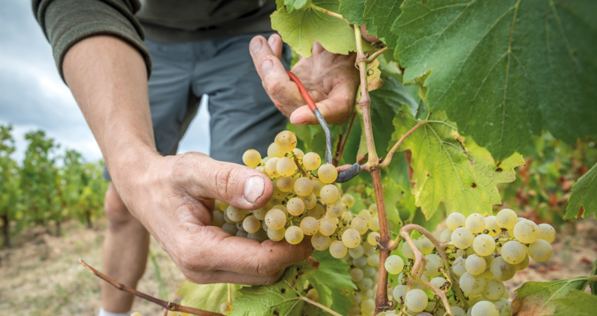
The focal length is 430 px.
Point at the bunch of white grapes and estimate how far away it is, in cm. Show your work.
Pixel: (295, 202)
Edge pixels: (217, 201), (378, 225)
Size in pixels = sqrt((378 - 217)^2 + (225 - 201)^2) = 163 px
True size ≈ 12.8 cm
Depth = focal length * true size / size in pixels = 430 * 12.8 / 163 = 33.8 cm
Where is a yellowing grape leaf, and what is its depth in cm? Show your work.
Pixel: (451, 165)
Edge pixels: (393, 122), (499, 203)
Size in pixels = sqrt((499 - 393)^2 + (203 - 122)^2) = 133 px
True size ≈ 12.3 cm
Depth = focal length * true size / size in pixels = 430 * 12.3 / 133 = 39.8 cm
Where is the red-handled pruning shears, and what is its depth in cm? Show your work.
Pixel: (327, 132)
Edge pixels: (289, 70), (350, 178)
Size in pixels = sqrt((350 - 289)^2 + (178 - 70)^2) = 124 px
True size ≈ 10.0 cm
Depth = focal length * true size / size in pixels = 430 * 10.0 / 124 = 34.7 cm
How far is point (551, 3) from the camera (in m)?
0.223
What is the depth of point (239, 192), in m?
0.313
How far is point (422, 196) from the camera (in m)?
0.426
